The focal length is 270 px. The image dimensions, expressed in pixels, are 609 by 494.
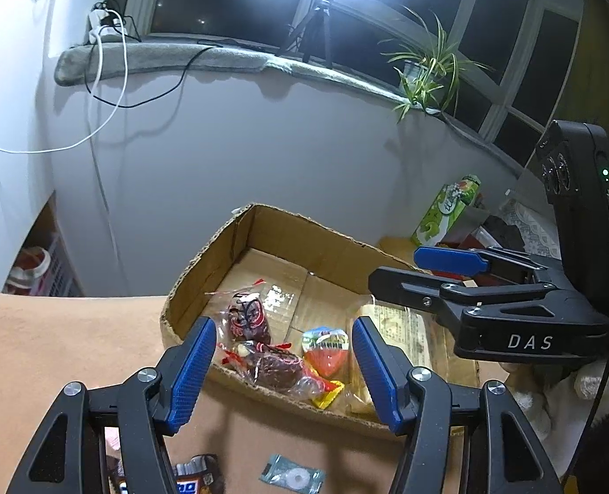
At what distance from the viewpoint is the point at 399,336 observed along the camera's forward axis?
21.9 cm

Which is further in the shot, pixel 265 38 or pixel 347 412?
pixel 265 38

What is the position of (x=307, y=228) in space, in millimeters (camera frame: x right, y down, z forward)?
(3, -18, 277)

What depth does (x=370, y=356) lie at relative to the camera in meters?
0.093

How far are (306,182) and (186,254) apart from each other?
37.8 cm

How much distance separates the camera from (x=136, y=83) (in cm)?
36.9

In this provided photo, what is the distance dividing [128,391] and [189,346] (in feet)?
0.101

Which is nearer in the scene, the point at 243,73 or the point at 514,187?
the point at 243,73

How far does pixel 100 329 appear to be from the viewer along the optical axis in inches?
6.92

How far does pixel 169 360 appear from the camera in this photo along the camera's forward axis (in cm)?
7.9

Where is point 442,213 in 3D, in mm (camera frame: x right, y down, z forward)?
(464, -113, 824)

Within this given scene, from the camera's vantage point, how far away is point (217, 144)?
0.520 metres

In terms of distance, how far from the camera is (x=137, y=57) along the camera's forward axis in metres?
0.330

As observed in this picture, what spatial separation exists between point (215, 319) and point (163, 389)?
0.163 m

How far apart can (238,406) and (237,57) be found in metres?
0.530

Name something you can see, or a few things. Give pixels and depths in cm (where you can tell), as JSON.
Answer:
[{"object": "plant", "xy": [426, 73], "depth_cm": 48.5}, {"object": "green carton", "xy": [444, 214], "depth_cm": 81.5}, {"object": "open cardboard box", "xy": [246, 240], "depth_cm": 29.0}, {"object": "brown chocolate bar", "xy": [197, 481]}, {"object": "small colourful pouch", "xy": [327, 351], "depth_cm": 21.7}, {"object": "large beige packet", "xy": [404, 333], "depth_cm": 22.4}]

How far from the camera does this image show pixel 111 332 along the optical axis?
0.179m

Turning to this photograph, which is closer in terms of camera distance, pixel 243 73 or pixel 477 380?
pixel 477 380
